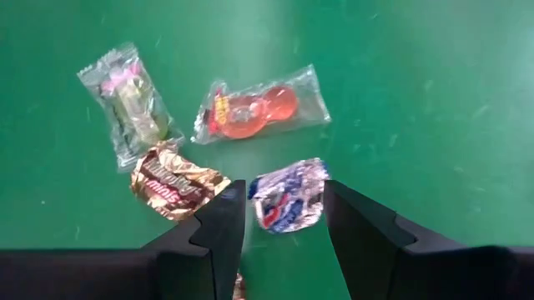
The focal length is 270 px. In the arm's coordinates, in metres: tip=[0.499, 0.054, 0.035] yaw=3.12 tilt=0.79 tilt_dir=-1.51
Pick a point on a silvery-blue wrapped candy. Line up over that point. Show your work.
Silvery-blue wrapped candy: at (289, 194)
Where the gripper would land: (292, 206)
Error right in the picture ~ -0.002 m
Error up in the picture ~ 0.005 m
Picture right, in the arm's axes = (cos(yaw), sin(yaw)) = (cos(3.12), sin(3.12)) = (-1.000, 0.022)
Picture up, in the arm's axes = (-sin(yaw), cos(yaw)) = (-0.022, -1.000)
Move = error right * picture right + error up * picture up = -0.002 * (-1.000, 0.022) + 0.005 * (-0.022, -1.000) = (0.002, -0.005) m
New position = tip + move = (0.499, 0.054) + (0.002, -0.005) = (0.501, 0.049) m
Distance to move = sqrt(0.002**2 + (-0.005)**2) = 0.005 m
Already lined up (within 0.02 m)? 0.005 < 0.02, so yes
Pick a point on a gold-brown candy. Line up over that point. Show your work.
Gold-brown candy: at (173, 182)
Where the gripper would land: (292, 206)
Error right in the picture ~ -0.056 m
Error up in the picture ~ 0.011 m
Picture right, in the arm's axes = (cos(yaw), sin(yaw)) = (cos(3.12), sin(3.12)) = (-1.000, 0.022)
Picture up, in the arm's axes = (-sin(yaw), cos(yaw)) = (-0.022, -1.000)
Move = error right * picture right + error up * picture up = -0.056 * (-1.000, 0.022) + 0.011 * (-0.022, -1.000) = (0.056, -0.012) m
New position = tip + move = (0.499, 0.054) + (0.056, -0.012) = (0.555, 0.042) m
Distance to move = sqrt(0.056**2 + (-0.012)**2) = 0.057 m
Already lined up (within 0.02 m)? 0.057 >= 0.02, so no
